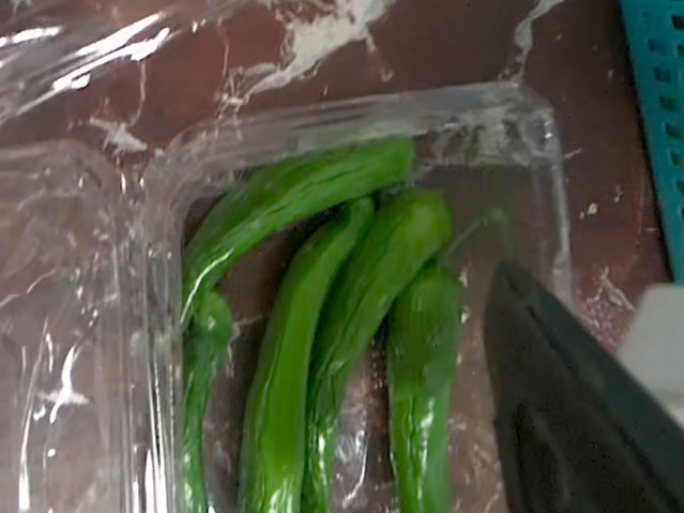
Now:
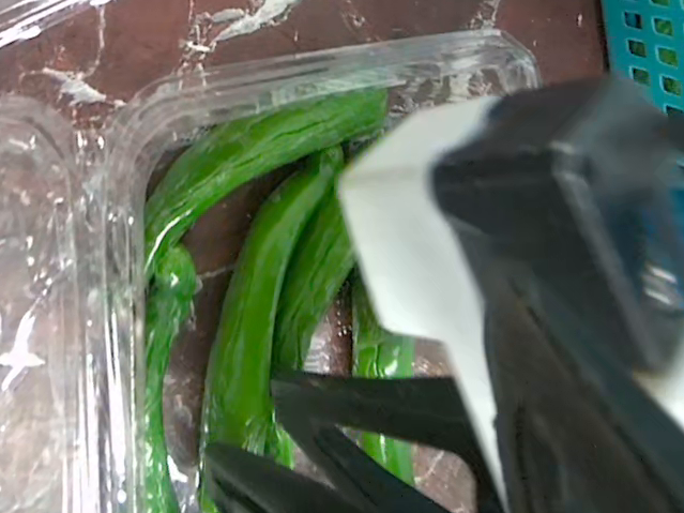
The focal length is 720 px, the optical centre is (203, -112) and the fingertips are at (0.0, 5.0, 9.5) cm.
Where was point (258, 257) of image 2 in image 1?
[292, 304]
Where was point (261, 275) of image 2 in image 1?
[295, 321]
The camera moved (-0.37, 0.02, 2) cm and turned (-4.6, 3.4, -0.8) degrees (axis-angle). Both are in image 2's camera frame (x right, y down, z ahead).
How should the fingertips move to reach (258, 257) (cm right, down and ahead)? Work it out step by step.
In image 1: (292, 304)
Lens distortion: small, but non-square pixels can throw off triangulation
Depth by eye: about 21.5 cm
Right of the camera: about 1.7 cm
Down from the camera: about 10.3 cm
Offset = (right, down, depth) - fingertips = (1.7, 10.3, 21.5) - (0.0, 5.0, 9.5) = (1.7, 5.3, 12.0) cm
Between the fingers? no
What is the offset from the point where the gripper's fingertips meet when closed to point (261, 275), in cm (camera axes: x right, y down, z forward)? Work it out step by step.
In image 1: (295, 321)
Lens distortion: small, but non-square pixels can throw off triangulation
Depth by eye: about 21.4 cm
Right of the camera: about 1.7 cm
Down from the camera: about 10.8 cm
Offset = (right, down, depth) - fingertips = (1.7, 10.8, 21.4) - (0.0, 5.0, 9.5) = (1.7, 5.8, 11.9) cm
Between the fingers? no
